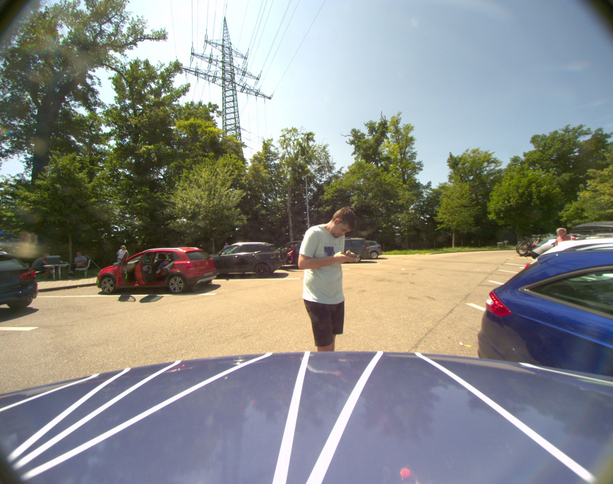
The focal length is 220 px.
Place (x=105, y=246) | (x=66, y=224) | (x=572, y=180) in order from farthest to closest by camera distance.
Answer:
(x=572, y=180) → (x=105, y=246) → (x=66, y=224)

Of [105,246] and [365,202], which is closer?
[105,246]

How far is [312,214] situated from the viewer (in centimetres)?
2737

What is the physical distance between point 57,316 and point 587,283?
9258mm

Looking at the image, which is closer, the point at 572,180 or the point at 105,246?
the point at 105,246

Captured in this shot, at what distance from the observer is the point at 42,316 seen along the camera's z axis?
217 inches

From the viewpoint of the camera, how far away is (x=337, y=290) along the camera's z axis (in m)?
2.10

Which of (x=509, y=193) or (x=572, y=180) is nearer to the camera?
(x=509, y=193)

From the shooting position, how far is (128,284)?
7.55 metres

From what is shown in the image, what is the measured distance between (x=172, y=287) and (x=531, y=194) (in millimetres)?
34101

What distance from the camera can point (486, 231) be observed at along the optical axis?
35.8m

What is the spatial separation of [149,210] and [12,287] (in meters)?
16.9

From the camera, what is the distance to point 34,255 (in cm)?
1576

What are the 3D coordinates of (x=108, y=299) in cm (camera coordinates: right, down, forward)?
(-653, 180, 707)

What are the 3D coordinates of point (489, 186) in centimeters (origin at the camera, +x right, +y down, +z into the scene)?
(3736, -1194, 4429)

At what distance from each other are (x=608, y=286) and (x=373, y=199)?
2786 centimetres

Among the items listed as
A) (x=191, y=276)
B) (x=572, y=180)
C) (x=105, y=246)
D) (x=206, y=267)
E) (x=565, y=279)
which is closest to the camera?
(x=565, y=279)

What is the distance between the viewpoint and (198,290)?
804 cm

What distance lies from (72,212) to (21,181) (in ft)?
45.5

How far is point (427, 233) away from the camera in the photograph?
34716 millimetres

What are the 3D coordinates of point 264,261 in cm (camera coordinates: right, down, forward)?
(-190, 75, 948)

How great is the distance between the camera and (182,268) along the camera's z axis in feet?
22.4

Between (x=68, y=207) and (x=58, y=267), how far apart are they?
12.2ft
